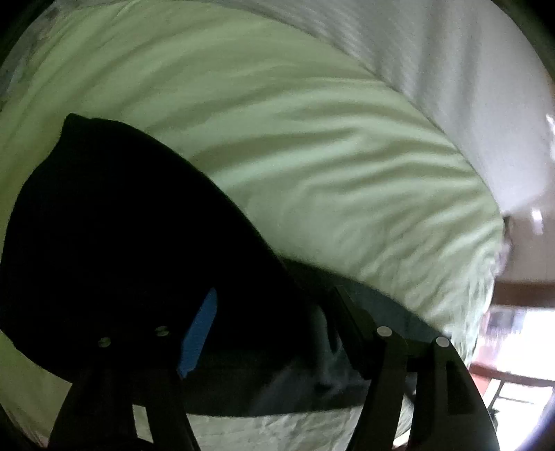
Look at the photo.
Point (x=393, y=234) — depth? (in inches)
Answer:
10.5 in.
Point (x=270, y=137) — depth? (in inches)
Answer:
7.9 in.
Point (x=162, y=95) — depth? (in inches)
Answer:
6.3 in.
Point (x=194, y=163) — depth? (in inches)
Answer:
7.0 in.
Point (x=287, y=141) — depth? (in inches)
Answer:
8.2 in.
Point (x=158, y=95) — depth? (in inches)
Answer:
6.2 in.
